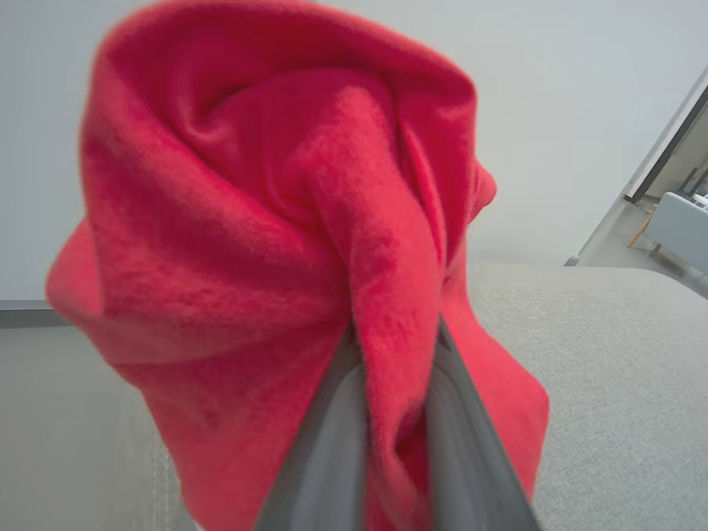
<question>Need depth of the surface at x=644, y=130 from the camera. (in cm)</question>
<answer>approx. 84.4 centimetres</answer>
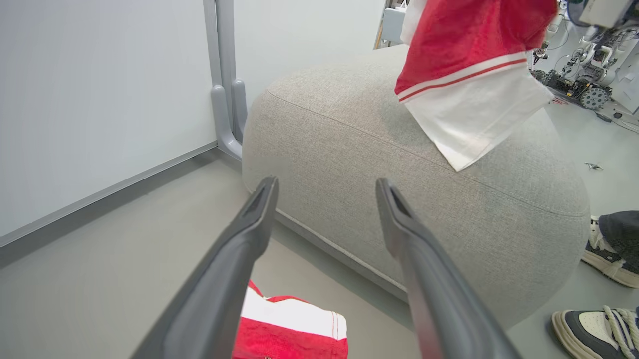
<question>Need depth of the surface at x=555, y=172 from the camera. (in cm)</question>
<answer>approx. 30.4 centimetres</answer>
